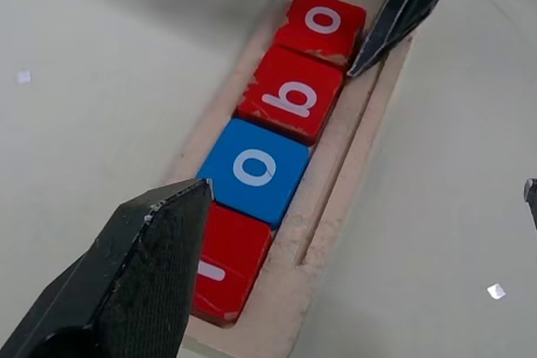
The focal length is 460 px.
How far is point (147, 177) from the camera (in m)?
0.16
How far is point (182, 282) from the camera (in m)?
0.08
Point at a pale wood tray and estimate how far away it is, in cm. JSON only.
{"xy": [262, 339], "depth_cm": 13.3}
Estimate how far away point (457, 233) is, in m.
0.16
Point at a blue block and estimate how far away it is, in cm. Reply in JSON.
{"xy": [253, 166], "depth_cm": 15.3}
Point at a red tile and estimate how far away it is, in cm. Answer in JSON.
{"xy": [293, 90], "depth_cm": 16.7}
